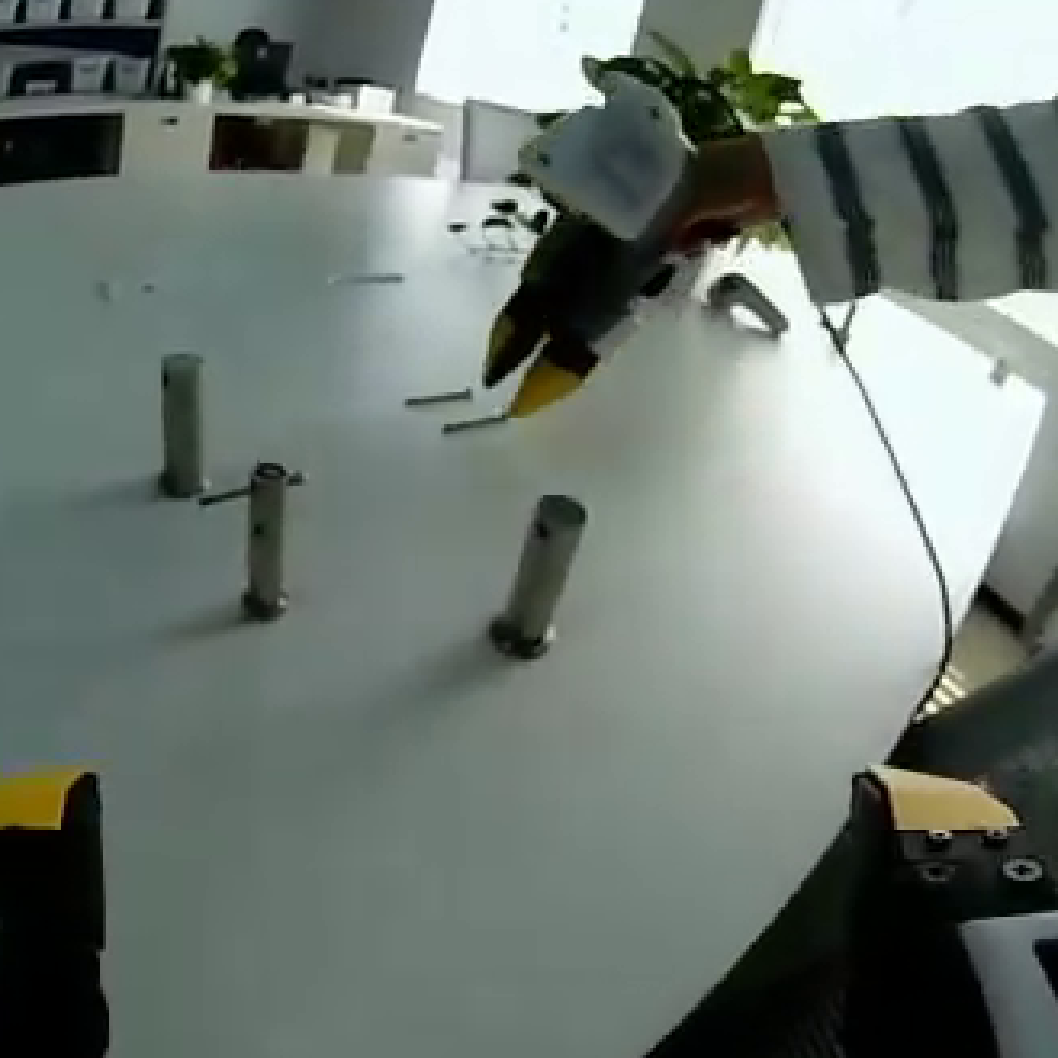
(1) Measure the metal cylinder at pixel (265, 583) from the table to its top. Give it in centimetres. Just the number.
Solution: 6.3
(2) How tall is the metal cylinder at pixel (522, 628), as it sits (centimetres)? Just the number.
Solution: 6.4
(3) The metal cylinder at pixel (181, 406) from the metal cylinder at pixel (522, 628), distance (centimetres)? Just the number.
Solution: 17.4
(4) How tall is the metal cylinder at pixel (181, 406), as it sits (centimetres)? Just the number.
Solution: 6.5
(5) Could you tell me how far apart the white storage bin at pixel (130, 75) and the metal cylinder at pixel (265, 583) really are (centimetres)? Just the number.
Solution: 522.5
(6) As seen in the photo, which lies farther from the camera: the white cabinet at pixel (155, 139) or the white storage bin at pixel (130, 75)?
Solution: white storage bin
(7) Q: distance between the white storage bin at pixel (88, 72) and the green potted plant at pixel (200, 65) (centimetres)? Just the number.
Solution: 195.8
